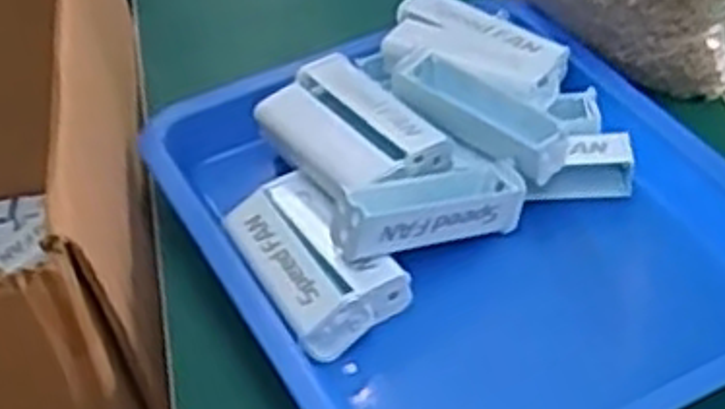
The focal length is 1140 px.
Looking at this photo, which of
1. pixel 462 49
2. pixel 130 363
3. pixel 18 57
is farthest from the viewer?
pixel 18 57

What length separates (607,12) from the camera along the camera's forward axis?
0.675 metres

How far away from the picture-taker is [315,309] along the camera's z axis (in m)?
0.544

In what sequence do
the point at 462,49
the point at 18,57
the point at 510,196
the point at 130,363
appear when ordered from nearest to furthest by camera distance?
the point at 130,363, the point at 510,196, the point at 462,49, the point at 18,57

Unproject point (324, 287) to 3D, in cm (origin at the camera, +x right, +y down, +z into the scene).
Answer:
(-1.8, 4.1, 55.7)

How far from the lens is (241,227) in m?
0.606

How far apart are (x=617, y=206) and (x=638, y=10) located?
4.84 inches

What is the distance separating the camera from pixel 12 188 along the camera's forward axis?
905 mm

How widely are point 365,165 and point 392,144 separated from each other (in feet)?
0.065

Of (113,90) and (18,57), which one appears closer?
(113,90)

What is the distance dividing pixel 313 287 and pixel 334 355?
0.117 feet

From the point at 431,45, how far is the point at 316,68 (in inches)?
2.76

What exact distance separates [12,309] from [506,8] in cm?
38.0

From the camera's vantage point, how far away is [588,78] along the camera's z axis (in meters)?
0.653

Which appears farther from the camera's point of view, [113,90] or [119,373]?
[113,90]

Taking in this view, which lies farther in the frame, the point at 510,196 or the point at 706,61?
the point at 706,61

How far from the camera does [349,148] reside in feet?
1.992

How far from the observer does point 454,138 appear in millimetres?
621

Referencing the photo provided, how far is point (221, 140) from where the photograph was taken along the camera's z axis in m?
0.681

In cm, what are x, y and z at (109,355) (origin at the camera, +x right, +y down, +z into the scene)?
(-11.7, 7.0, 53.5)

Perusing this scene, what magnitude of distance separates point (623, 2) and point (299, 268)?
10.10 inches

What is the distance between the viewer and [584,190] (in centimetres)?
62.9

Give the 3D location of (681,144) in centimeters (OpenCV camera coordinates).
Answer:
(17.6, -3.3, 62.3)
